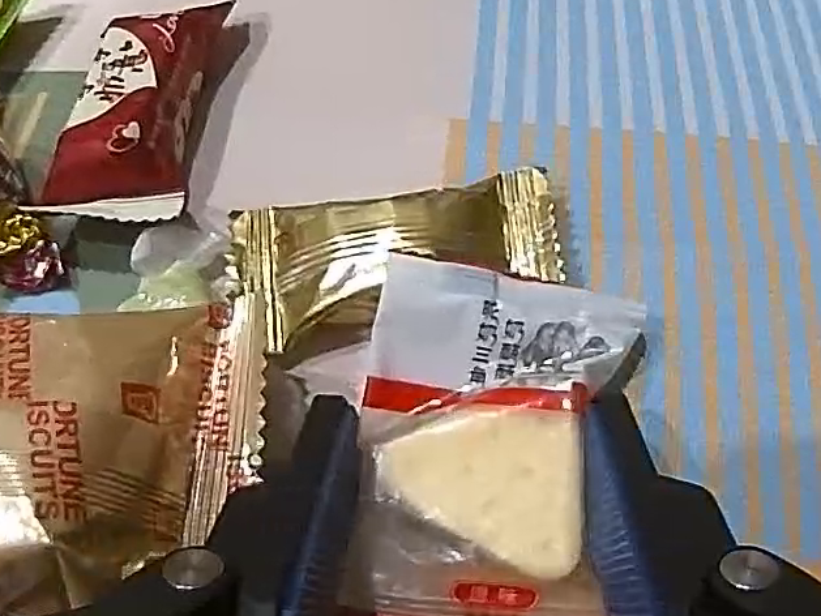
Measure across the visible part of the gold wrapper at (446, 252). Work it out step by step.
Real span ~ 5.6 cm
Edges: (241, 287), (558, 234)
Span in pixels = sqrt((558 - 241)**2 + (287 - 234)**2) = 321 px
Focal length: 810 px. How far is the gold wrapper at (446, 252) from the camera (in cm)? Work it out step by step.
Distance = focal length * real span / span in pixels = 810 * 5.6 / 321 = 14.1 cm
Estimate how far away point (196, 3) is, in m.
0.186
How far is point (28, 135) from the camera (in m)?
0.162
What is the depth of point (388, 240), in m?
0.142
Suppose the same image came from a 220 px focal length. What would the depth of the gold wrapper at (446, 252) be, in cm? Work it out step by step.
Distance = focal length * real span / span in pixels = 220 * 5.6 / 321 = 3.8 cm
